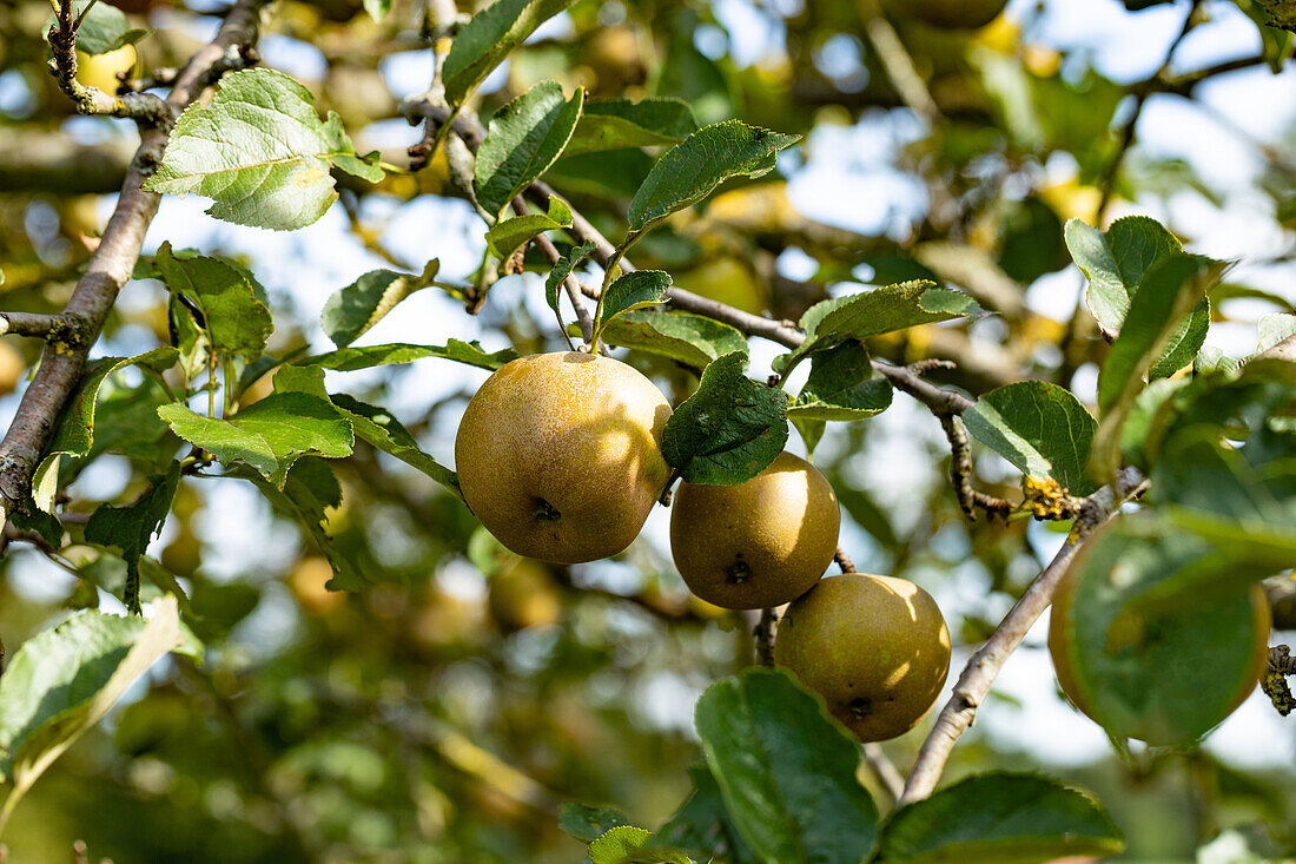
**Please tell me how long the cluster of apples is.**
18.1 cm

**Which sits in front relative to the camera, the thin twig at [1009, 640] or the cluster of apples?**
The thin twig

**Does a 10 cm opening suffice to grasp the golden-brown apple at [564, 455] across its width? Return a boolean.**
True

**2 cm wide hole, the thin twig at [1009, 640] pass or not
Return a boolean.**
True

